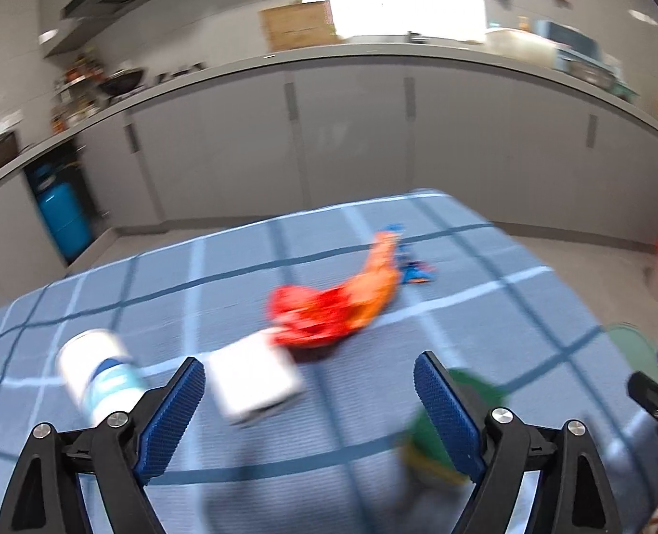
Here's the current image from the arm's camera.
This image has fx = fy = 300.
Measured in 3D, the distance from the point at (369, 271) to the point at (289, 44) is 143.2 cm.
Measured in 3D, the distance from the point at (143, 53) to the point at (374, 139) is 165.1 cm.
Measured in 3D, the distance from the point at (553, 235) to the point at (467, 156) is 61.4 cm.
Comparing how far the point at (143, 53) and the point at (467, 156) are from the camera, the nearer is the point at (467, 156).
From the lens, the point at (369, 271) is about 25.5 cm away.
